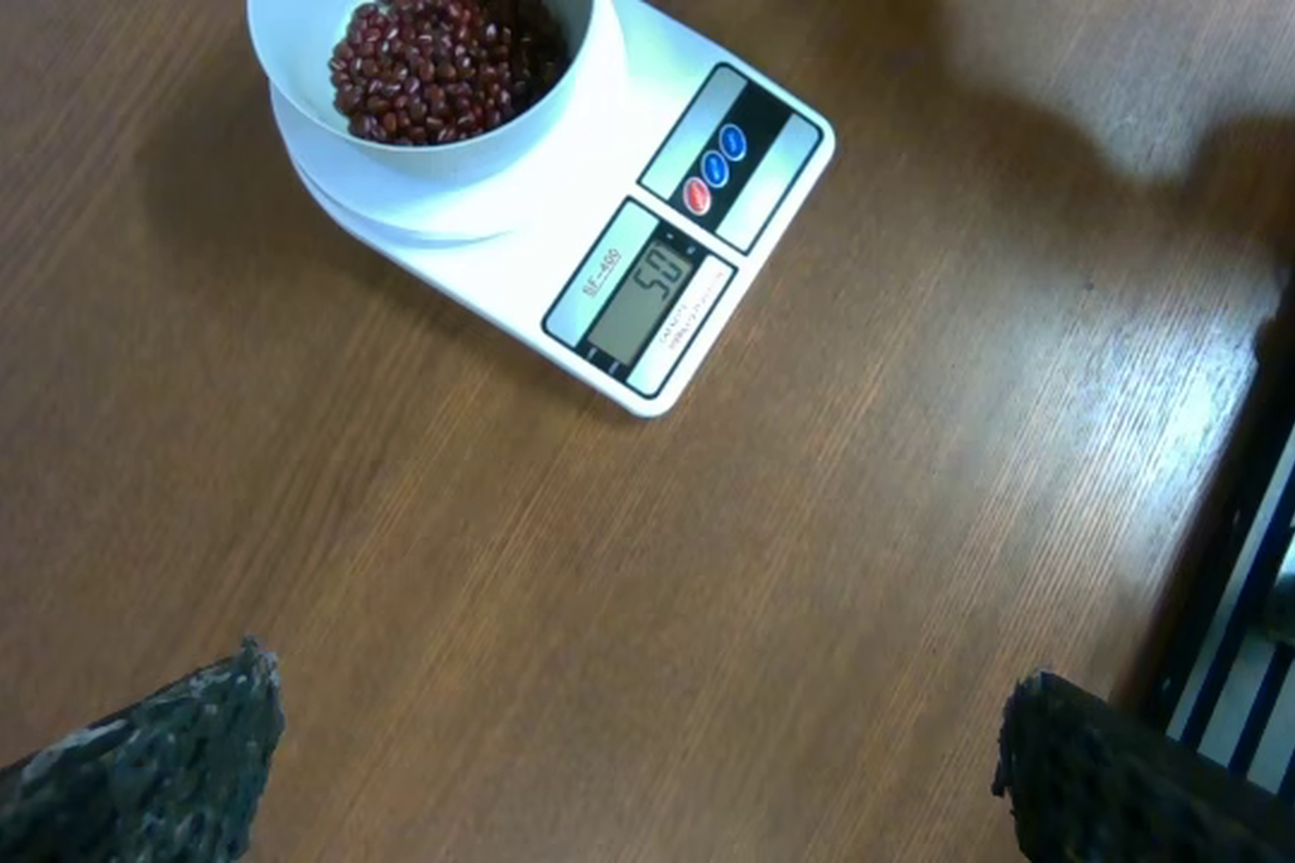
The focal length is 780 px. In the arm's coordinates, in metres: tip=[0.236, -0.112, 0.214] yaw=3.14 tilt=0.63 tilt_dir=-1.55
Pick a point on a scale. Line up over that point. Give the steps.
Scale: pixel (600, 248)
Where the gripper would land: (659, 611)
Gap right in the image ≈ -0.024 m
Gap up in the image ≈ 0.146 m
Image right, in the arm's axes = (cos(yaw), sin(yaw)) = (cos(3.14), sin(3.14)) = (-1.000, 0.002)
Image up, in the arm's axes = (-sin(yaw), cos(yaw)) = (-0.002, -1.000)
Move = gap right * image right + gap up * image up = -0.024 * (-1.000, 0.002) + 0.146 * (-0.002, -1.000) = (0.024, -0.146) m
Goal = tip + move = (0.236, -0.112) + (0.024, -0.146) = (0.260, -0.258) m
Length of the move = sqrt(0.024^2 + (-0.146)^2) = 0.148 m
Already lined up (within 0.02 m)? 0.148 >= 0.02, so no
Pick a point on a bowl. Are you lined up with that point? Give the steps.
Bowl: pixel (298, 49)
Where the gripper would land: (659, 611)
Gap right in the image ≈ -0.132 m
Gap up in the image ≈ 0.203 m
Image right, in the arm's axes = (cos(yaw), sin(yaw)) = (cos(3.14), sin(3.14)) = (-1.000, 0.002)
Image up, in the arm's axes = (-sin(yaw), cos(yaw)) = (-0.002, -1.000)
Move = gap right * image right + gap up * image up = -0.132 * (-1.000, 0.002) + 0.203 * (-0.002, -1.000) = (0.132, -0.203) m
Goal = tip + move = (0.236, -0.112) + (0.132, -0.203) = (0.368, -0.315) m
Length of the move = sqrt(0.132^2 + (-0.203)^2) = 0.242 m
Lined up (within 0.02 m)? 0.242 >= 0.02, so no
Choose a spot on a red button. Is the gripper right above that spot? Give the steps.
Red button: pixel (696, 192)
Where the gripper would land: (659, 611)
Gap right in the image ≈ 0.015 m
Gap up in the image ≈ 0.173 m
Image right, in the arm's axes = (cos(yaw), sin(yaw)) = (cos(3.14), sin(3.14)) = (-1.000, 0.002)
Image up, in the arm's axes = (-sin(yaw), cos(yaw)) = (-0.002, -1.000)
Move = gap right * image right + gap up * image up = 0.015 * (-1.000, 0.002) + 0.173 * (-0.002, -1.000) = (-0.015, -0.173) m
Goal = tip + move = (0.236, -0.112) + (-0.015, -0.173) = (0.221, -0.285) m
Length of the move = sqrt((-0.015)^2 + (-0.173)^2) = 0.174 m
Lined up (within 0.02 m)? 0.174 >= 0.02, so no
